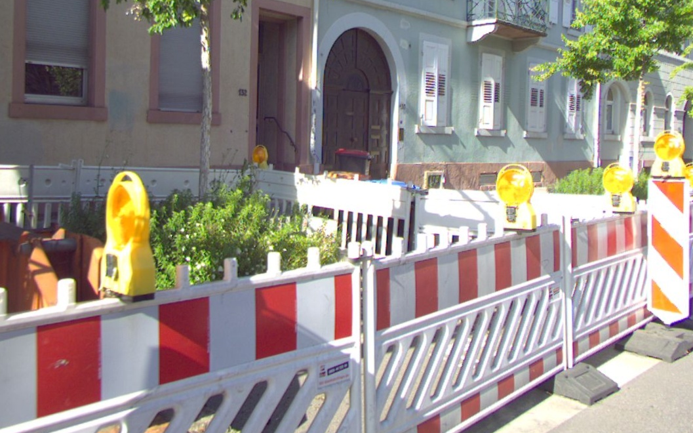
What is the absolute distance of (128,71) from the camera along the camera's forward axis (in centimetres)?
975

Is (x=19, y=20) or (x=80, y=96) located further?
(x=80, y=96)

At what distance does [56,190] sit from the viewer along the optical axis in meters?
6.44

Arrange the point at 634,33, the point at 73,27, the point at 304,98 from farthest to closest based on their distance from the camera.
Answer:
the point at 634,33
the point at 304,98
the point at 73,27

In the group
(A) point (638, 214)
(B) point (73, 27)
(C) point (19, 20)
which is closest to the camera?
(A) point (638, 214)

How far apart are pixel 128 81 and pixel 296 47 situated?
13.2 ft

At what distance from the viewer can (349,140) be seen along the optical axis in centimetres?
1433

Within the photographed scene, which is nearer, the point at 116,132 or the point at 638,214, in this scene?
the point at 638,214

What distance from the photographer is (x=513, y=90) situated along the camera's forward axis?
19.0m

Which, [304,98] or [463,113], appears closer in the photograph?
[304,98]

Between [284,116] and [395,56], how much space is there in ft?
11.2

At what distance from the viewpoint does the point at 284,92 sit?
42.7 feet

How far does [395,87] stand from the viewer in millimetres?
15138

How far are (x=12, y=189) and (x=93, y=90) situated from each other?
3821mm

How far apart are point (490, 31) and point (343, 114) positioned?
220 inches

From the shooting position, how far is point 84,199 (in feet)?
20.0

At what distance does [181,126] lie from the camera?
10611 millimetres

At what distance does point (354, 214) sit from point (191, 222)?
203cm

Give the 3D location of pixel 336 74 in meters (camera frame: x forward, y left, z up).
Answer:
(13.76, 0.22, 2.91)

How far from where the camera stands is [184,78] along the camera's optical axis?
423 inches

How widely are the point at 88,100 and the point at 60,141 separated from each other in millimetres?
798

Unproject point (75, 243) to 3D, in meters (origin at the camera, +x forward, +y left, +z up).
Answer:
(5.90, 2.53, -0.25)

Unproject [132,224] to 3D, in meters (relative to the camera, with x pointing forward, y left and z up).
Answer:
(5.86, 1.97, -0.08)
